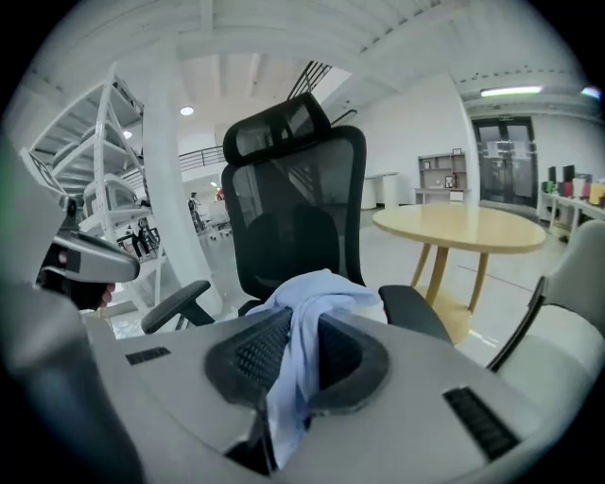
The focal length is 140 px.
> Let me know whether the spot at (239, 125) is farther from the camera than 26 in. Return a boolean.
False
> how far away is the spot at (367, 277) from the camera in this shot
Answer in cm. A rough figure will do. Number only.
127
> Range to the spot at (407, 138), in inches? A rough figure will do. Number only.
79
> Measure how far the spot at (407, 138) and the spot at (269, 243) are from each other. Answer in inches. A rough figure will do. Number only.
128
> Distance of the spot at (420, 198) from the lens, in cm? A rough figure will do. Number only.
214
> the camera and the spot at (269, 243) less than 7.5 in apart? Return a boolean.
False
